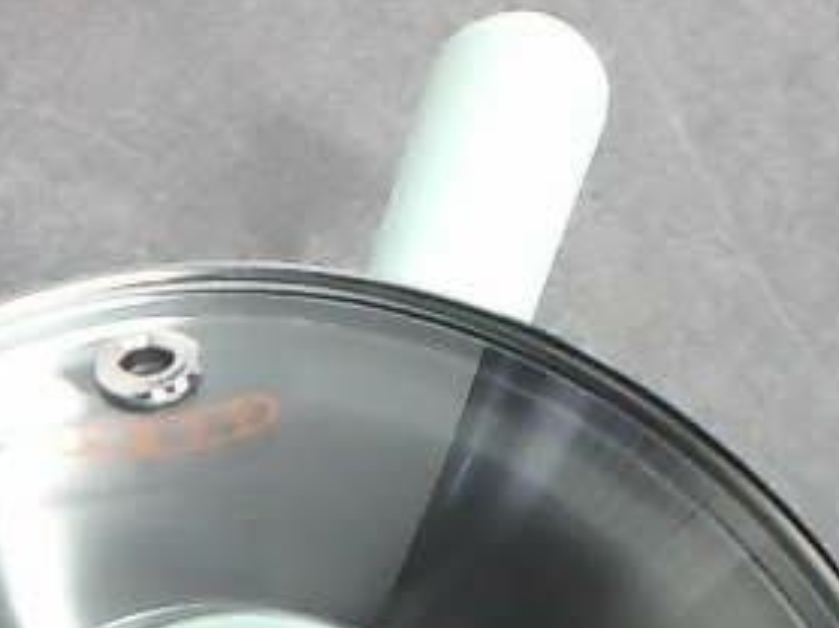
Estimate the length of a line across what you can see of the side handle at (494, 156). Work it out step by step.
Actual span ~ 3.0 cm
Opposite edges: (411, 130), (581, 184)
Apparent span = sqrt((581 - 411)**2 + (184 - 130)**2) = 178 px
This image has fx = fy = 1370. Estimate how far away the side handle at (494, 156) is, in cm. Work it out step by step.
Distance = focal length * actual span / apparent span = 1370 * 3.0 / 178 = 23.1 cm
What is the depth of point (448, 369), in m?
0.182
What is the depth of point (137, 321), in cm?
17.8
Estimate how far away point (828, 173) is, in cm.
37.5
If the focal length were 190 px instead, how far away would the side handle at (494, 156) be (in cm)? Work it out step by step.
Distance = focal length * actual span / apparent span = 190 * 3.0 / 178 = 3.2 cm
